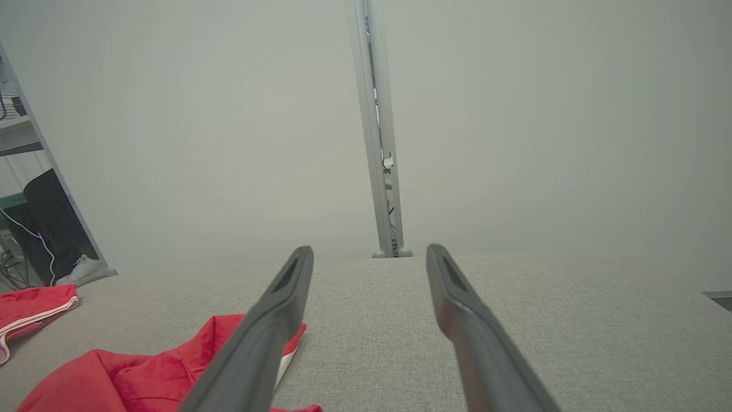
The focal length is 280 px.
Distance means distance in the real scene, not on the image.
est. distance the spot at <268, 235> to the spot at <389, 309>: 573 millimetres
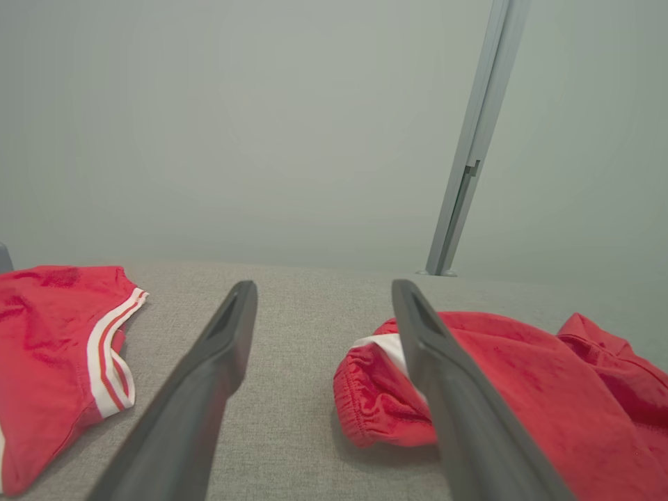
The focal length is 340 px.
est. distance the spot at <473, 76> to the spot at <33, 65>: 791 millimetres
